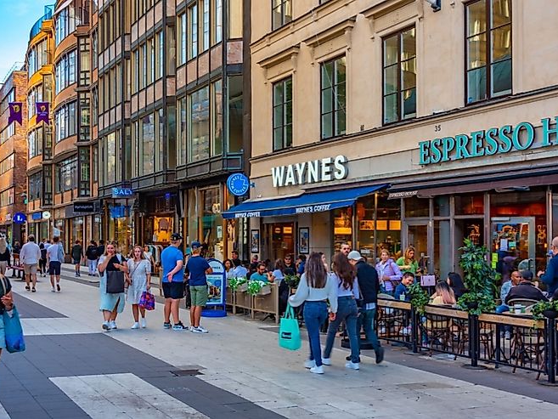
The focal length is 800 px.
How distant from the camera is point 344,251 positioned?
39.6 ft

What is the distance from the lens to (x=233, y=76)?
92.1ft

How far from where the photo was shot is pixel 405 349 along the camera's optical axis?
512 inches

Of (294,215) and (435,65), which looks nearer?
(435,65)

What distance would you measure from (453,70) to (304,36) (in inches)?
292

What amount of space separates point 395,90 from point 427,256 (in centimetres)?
431

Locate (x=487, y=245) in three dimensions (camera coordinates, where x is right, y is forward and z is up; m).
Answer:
(4.36, 16.88, -0.75)

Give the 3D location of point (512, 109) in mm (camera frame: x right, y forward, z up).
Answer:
(4668, 16125, 2004)

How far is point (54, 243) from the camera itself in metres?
28.0

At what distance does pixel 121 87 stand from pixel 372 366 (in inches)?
1205

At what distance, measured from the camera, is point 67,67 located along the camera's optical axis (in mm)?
50695

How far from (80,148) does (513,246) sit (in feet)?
118

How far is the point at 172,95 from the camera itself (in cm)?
3295

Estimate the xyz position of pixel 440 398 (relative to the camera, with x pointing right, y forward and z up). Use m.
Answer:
(1.83, 9.15, -2.15)

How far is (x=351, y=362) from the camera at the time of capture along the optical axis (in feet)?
36.9

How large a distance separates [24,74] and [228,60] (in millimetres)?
52547

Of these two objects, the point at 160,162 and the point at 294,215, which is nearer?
the point at 294,215

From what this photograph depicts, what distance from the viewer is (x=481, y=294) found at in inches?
453

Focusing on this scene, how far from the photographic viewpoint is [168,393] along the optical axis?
9194mm

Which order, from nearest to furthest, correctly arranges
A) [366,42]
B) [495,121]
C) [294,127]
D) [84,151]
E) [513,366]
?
[513,366], [495,121], [366,42], [294,127], [84,151]

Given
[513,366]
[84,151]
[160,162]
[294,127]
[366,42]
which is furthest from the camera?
[84,151]

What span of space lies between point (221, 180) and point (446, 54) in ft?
42.3

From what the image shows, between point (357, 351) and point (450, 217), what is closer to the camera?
point (357, 351)
